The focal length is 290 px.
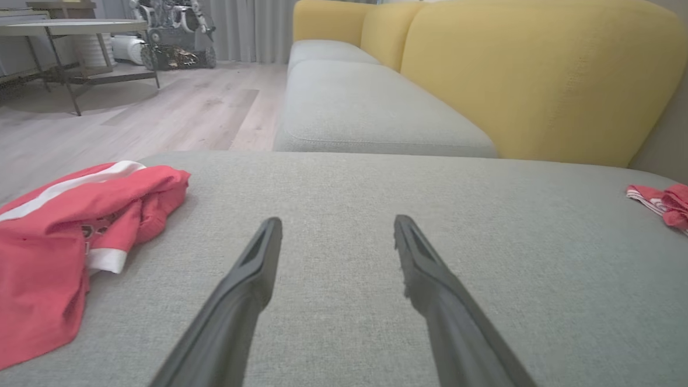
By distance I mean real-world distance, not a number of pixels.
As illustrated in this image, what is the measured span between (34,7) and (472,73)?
9.829ft

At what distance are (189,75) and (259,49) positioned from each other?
3.692ft

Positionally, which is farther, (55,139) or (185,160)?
(55,139)

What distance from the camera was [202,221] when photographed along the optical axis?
0.302m

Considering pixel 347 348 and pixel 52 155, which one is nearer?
pixel 347 348

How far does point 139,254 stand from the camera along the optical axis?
257 mm

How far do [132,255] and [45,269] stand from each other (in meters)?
0.065

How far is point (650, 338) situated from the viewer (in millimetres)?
230

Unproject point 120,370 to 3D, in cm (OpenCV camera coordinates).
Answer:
(-15.0, 11.9, 17.7)

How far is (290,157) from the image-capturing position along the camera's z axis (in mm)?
470

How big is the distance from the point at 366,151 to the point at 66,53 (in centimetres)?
321.3

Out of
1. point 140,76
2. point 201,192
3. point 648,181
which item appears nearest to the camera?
point 201,192

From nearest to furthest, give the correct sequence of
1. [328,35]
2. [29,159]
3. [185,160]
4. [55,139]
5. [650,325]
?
1. [650,325]
2. [185,160]
3. [29,159]
4. [55,139]
5. [328,35]

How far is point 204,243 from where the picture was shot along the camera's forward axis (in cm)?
27.5

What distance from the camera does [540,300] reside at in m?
0.250

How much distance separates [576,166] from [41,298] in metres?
0.773

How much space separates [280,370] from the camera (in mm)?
188

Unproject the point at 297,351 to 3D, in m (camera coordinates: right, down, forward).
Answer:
(-0.033, 0.113, 0.199)

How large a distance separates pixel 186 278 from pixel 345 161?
294 millimetres

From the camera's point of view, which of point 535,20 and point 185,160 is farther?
point 535,20

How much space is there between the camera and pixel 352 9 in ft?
8.346

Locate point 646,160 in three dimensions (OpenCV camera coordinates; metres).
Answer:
(0.753, -0.082, 0.693)

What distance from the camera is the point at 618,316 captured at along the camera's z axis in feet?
0.799
